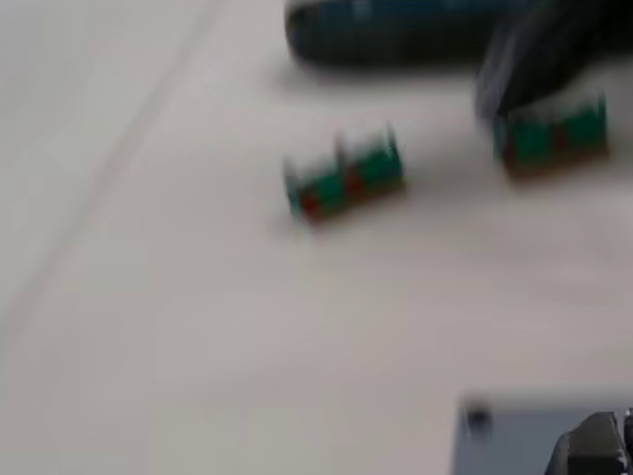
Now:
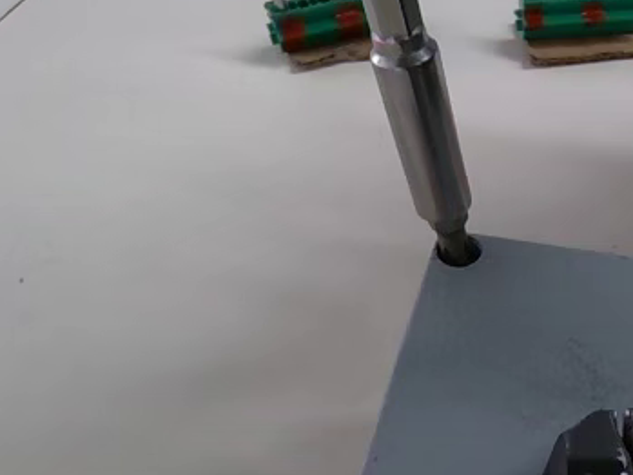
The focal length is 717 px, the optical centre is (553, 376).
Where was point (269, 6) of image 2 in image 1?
[284, 184]
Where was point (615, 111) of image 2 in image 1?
[588, 224]
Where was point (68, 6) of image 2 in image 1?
[117, 204]
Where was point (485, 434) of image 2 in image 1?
out of view
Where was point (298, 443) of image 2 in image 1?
out of view
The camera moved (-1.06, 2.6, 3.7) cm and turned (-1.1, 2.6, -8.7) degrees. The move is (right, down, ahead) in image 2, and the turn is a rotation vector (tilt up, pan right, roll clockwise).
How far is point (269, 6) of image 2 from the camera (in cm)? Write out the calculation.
In image 1: (284, 184)
Lens distortion: small
With the camera's turn undone = (284, 184) rotated by (1.1, -2.6, 8.7) degrees = (279, 124)
Disparity in y = 124 - 6 = 118 px
Pixels from centre = 124 - 376 = -252 px
Depth = (focal length * move down - pixels from centre * move ahead) / disparity = (717 * 2.6 - (-252) * 3.7) / 118 = (1864.2 - (-932.4)) / 118 = 2796.6 / 118 = 23.7 cm
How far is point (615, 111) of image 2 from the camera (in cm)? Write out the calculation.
In image 1: (588, 224)
Lens distortion: small
With the camera's turn undone = (588, 224) rotated by (1.1, -2.6, 8.7) degrees = (579, 215)
Disparity in y = 215 - 111 = 104 px
Pixels from centre = 215 - 376 = -161 px
Depth = (focal length * move down - pixels from centre * move ahead) / disparity = (717 * 2.6 - (-161) * 3.7) / 104 = (1864.2 - (-595.7)) / 104 = 2459.9 / 104 = 23.7 cm
